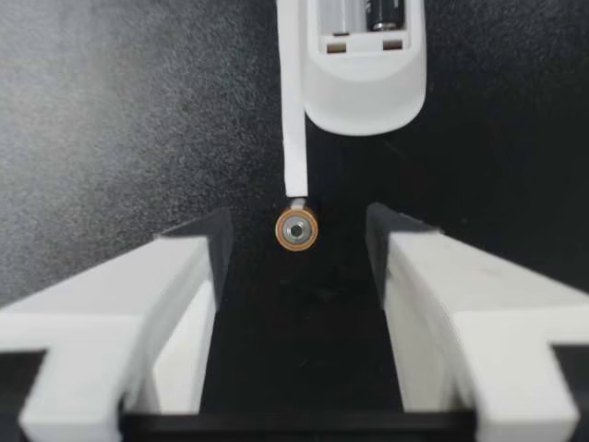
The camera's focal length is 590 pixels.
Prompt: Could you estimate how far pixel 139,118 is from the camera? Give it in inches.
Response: 9.6

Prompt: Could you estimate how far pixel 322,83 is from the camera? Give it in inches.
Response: 8.8

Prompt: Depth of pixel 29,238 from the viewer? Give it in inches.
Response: 9.9

